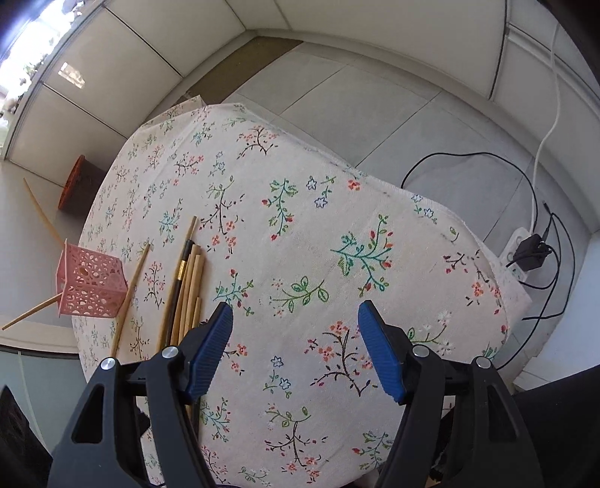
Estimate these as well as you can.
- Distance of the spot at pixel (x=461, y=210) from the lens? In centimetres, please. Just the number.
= 35.9
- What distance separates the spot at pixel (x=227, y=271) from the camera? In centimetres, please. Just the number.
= 19.6
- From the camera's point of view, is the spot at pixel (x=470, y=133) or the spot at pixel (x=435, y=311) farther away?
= spot at pixel (x=470, y=133)
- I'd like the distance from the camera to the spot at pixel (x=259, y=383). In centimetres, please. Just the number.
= 16.2
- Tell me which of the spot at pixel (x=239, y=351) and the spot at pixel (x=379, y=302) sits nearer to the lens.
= spot at pixel (x=379, y=302)
